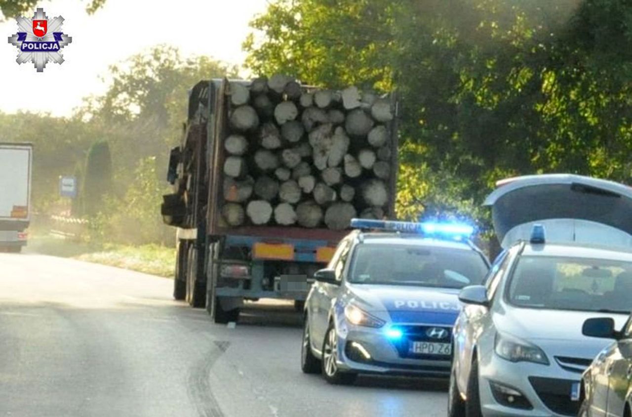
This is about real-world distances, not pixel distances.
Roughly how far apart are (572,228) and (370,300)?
7.22 feet

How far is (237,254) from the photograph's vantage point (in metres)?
26.4

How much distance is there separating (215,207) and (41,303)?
6.02 m

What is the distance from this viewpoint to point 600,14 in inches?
1237

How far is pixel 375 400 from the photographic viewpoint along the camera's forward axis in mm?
16062

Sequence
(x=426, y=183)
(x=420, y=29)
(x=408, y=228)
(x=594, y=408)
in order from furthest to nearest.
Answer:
(x=426, y=183)
(x=420, y=29)
(x=408, y=228)
(x=594, y=408)

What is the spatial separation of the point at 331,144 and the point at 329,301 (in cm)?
942

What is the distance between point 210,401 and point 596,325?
589 cm

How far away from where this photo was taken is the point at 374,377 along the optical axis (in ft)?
62.1

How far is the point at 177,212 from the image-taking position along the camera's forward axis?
32688 mm

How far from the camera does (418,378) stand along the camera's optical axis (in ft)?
61.7

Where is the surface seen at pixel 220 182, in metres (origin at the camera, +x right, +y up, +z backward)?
(-1.42, 0.39, -27.08)

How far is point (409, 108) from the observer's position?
36.2m

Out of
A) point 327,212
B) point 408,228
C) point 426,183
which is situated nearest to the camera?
point 408,228

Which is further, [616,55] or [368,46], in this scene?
[368,46]

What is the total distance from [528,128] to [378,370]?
19317mm

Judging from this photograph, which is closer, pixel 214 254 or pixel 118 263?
pixel 214 254

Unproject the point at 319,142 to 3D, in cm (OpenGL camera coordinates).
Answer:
(6, 99, -2734)

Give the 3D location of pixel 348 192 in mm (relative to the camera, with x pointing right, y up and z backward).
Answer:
(483, 236, -27250)

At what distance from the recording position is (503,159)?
35.4 meters

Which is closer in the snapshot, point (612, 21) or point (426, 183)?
point (612, 21)

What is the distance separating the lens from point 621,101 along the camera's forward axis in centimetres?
3619

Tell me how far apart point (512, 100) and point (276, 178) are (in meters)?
9.21
